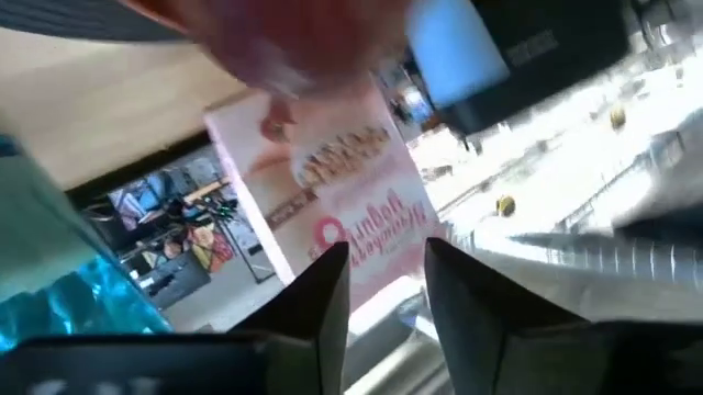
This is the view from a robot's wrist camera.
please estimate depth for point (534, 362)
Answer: Approx. 5.1 centimetres
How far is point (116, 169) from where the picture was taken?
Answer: Approx. 41.7 centimetres
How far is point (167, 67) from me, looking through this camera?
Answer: Approx. 22.6 centimetres
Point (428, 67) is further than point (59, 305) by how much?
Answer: Approx. 15.9 centimetres
